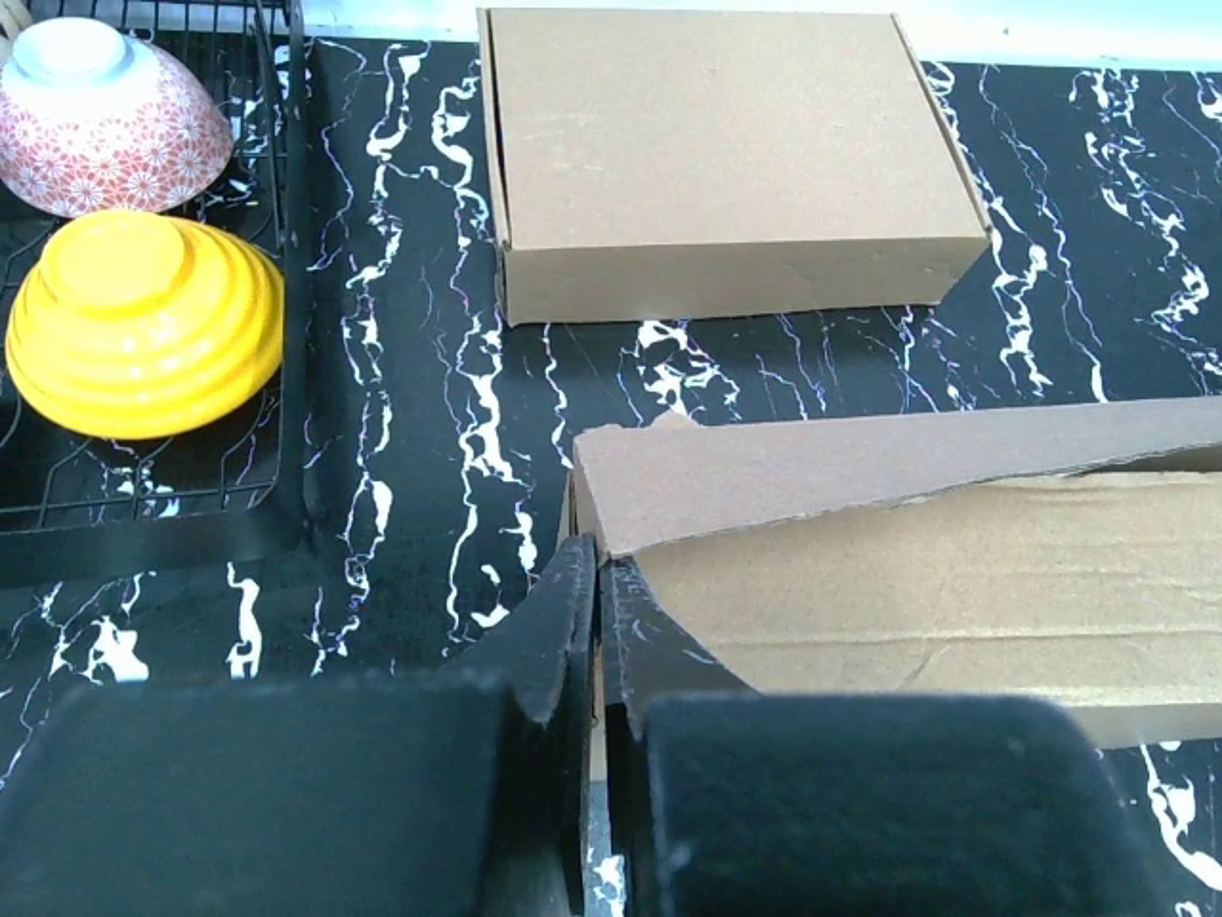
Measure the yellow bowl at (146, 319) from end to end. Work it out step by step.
Real size: about 9.9 cm
Edge pixels: (133, 438), (158, 216)
Size in pixels = sqrt((158 - 133)^2 + (438 - 216)^2) = 223 px
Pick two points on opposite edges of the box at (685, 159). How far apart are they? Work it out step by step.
Real size: about 26.1 cm
Edge pixels: (489, 167), (957, 149)
Size in pixels = sqrt((957 - 489)^2 + (167 - 149)^2) = 468 px
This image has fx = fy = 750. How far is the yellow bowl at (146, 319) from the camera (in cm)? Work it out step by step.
Depth = focal length * real size / size in pixels = 750 * 9.9 / 223 = 33.3 cm
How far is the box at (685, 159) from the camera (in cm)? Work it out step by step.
Depth = focal length * real size / size in pixels = 750 * 26.1 / 468 = 41.8 cm
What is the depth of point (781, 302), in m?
0.422
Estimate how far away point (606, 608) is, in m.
0.108
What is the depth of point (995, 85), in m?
0.541
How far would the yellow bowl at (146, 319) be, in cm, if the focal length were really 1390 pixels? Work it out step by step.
Depth = focal length * real size / size in pixels = 1390 * 9.9 / 223 = 61.7 cm
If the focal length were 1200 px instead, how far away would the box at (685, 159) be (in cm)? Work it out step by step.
Depth = focal length * real size / size in pixels = 1200 * 26.1 / 468 = 66.9 cm
